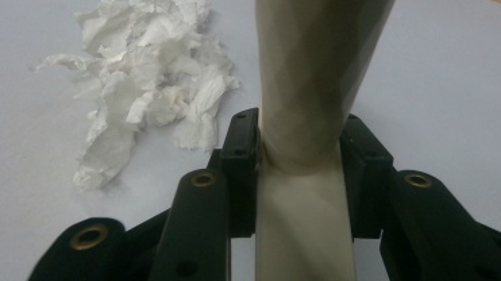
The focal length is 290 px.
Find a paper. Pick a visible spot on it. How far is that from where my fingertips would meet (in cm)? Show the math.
Where the fingertips would meet: at (287, 141), depth ~ 11.2 cm
Paper: at (155, 80), depth ~ 18.4 cm
Forward = object depth - fingertip depth = 18.4 - 11.2 = 7.2 cm
Right of the fingertips ~ -7.7 cm
Down from the fingertips ~ -3.3 cm
Total distance = sqrt(forward**2 + right**2 + down**2) = sqrt(7.2**2 + (-7.7)**2 + (-3.3)**2) = 11.0 cm
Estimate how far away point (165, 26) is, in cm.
20.1
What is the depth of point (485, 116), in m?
0.206
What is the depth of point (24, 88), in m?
0.216
